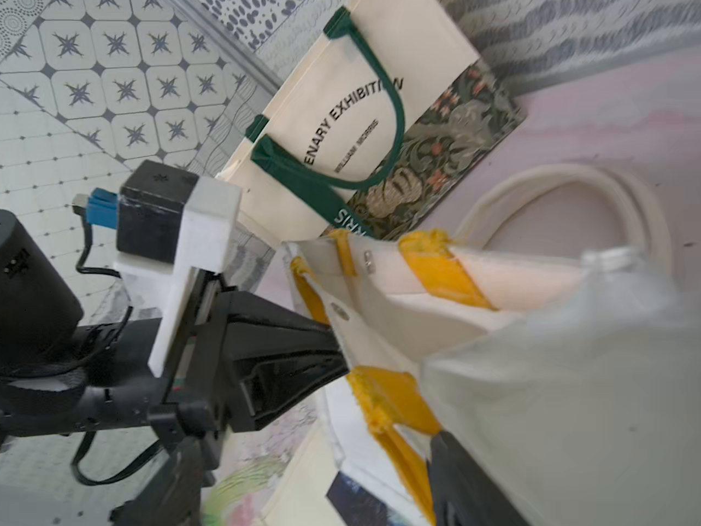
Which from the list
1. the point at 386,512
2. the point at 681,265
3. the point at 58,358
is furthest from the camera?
the point at 386,512

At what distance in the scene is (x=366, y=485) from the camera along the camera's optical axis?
38.8 centimetres

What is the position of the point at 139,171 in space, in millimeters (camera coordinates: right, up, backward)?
(-87, 35, -141)

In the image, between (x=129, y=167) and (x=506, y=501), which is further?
(x=129, y=167)

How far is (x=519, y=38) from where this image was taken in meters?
0.48

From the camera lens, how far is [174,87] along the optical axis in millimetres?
712

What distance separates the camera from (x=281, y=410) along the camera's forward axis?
215 mm

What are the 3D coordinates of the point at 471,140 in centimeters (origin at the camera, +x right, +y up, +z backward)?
(15.8, 15.3, -50.1)

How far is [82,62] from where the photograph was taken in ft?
2.02

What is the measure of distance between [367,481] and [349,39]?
0.45m

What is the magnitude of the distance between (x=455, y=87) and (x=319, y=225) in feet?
0.78

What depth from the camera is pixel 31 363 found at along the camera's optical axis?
16.5 centimetres

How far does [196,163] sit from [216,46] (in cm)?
24.3

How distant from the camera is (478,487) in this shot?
0.259ft

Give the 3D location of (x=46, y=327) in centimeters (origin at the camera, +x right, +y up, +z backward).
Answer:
(-15.1, -3.0, -16.8)

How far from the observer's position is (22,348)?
6.31 inches

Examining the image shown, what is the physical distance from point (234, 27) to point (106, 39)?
247mm

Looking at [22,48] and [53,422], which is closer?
[53,422]

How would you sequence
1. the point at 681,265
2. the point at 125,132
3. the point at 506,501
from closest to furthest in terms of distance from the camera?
1. the point at 506,501
2. the point at 681,265
3. the point at 125,132

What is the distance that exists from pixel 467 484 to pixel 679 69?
1.530 feet

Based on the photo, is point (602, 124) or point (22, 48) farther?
point (22, 48)

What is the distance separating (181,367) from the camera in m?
0.17

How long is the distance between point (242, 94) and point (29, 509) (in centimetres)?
75.1
